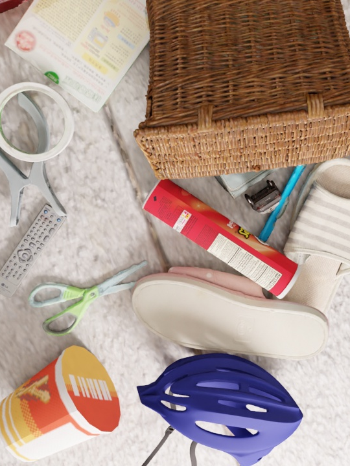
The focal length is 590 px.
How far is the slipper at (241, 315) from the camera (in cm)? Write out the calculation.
Edge pixels: (132, 298), (324, 345)
True size across the line of sight ~ 27.1 cm
Size in the image = sqrt((324 - 132)**2 + (345 - 298)**2) = 198 px
Distance = focal length * true size / size in the image = 590 * 27.1 / 198 = 80.8 cm
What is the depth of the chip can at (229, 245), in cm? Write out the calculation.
Edge pixels: (151, 191), (293, 284)
True size across the line of sight ~ 21.9 cm
Size in the image = sqrt((293 - 151)**2 + (284 - 191)**2) = 170 px
Distance = focal length * true size / size in the image = 590 * 21.9 / 170 = 76.0 cm
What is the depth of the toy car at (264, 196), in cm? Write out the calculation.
Edge pixels: (251, 207), (279, 189)
True size across the line of sight ~ 4.3 cm
Size in the image = sqrt((279 - 251)**2 + (207 - 189)**2) = 33 px
Distance = focal length * true size / size in the image = 590 * 4.3 / 33 = 76.9 cm
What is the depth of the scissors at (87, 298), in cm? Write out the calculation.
Edge pixels: (31, 291), (146, 265)
True size across the line of sight ~ 16.1 cm
Size in the image = sqrt((146 - 31)**2 + (291 - 265)**2) = 118 px
Distance = focal length * true size / size in the image = 590 * 16.1 / 118 = 80.5 cm
